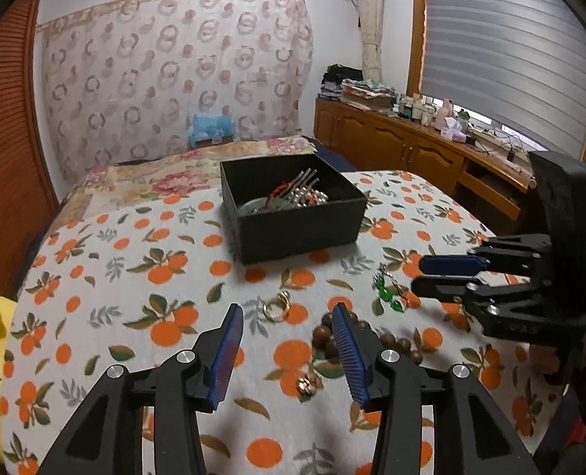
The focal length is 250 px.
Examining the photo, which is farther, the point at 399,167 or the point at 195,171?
the point at 399,167

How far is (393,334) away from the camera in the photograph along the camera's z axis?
0.179 m

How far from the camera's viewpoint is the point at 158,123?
1620 mm

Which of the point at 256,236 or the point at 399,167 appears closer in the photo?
the point at 256,236

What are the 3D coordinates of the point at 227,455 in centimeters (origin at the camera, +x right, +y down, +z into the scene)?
(-3.9, 13.0, 10.0)

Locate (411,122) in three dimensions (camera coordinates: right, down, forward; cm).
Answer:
(82.6, -80.7, 144.4)

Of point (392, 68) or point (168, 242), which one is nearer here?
point (168, 242)

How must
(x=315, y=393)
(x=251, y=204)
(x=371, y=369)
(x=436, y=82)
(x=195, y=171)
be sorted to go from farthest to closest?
(x=436, y=82)
(x=195, y=171)
(x=251, y=204)
(x=315, y=393)
(x=371, y=369)

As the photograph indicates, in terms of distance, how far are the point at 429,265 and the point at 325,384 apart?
126mm

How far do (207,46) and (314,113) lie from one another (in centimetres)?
119.3

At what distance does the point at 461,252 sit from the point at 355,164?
175.4 centimetres

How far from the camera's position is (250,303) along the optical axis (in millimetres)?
197

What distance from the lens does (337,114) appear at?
6.239ft

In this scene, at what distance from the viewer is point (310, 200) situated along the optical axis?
297 millimetres

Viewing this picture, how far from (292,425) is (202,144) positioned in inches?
75.08

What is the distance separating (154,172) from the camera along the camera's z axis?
1.093 m

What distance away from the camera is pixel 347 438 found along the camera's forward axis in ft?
0.372

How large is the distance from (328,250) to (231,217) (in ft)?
0.347

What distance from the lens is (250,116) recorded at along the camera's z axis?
6.323 ft

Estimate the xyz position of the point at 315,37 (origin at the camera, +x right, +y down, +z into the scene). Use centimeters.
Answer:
(20.8, -182.4, 168.2)

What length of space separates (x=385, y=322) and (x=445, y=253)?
14.6cm

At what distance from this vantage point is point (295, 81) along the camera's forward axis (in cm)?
186.9

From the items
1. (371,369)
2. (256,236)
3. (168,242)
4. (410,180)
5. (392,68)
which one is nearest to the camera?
(371,369)
